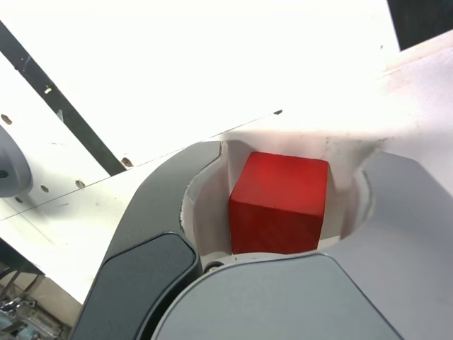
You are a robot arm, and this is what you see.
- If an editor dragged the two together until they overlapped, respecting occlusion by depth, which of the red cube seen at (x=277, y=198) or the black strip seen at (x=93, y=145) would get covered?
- the black strip
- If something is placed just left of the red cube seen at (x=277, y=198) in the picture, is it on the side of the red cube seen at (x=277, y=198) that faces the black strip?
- yes
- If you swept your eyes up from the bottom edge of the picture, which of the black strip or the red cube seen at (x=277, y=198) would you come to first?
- the red cube
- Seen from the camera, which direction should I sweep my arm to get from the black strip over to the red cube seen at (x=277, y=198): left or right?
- right
